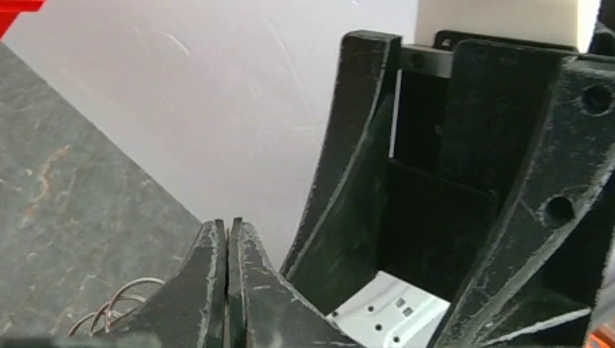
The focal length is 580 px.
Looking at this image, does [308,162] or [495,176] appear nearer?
[495,176]

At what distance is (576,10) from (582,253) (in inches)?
2.97

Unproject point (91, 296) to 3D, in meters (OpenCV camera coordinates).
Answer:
(-0.226, 0.129, 0.586)

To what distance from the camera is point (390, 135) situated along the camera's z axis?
0.724ft

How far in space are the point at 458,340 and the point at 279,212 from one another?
2.275 ft

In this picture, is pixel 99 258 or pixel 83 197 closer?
pixel 99 258

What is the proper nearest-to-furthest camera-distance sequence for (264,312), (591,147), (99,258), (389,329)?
(264,312)
(591,147)
(389,329)
(99,258)

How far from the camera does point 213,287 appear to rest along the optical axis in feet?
0.320

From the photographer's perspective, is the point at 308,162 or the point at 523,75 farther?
the point at 308,162

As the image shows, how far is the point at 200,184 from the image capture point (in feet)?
2.856

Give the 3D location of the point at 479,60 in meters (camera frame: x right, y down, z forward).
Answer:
(0.056, -0.038, 0.201)

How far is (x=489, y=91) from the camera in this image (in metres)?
0.202

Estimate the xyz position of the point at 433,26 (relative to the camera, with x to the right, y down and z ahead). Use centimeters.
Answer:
(4.6, -5.5, 22.1)

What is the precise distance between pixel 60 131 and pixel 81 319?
0.314 metres

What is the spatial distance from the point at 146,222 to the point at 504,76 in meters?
0.618

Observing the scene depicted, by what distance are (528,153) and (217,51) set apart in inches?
27.12

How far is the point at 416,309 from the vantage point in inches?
20.93

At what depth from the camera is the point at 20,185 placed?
2.067ft

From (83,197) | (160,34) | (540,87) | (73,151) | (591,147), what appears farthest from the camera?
(160,34)

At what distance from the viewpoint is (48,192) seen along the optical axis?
656mm

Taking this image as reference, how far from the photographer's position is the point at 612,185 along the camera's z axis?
0.589 feet

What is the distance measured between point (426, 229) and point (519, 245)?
0.189 feet

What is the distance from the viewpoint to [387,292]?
54.2 centimetres
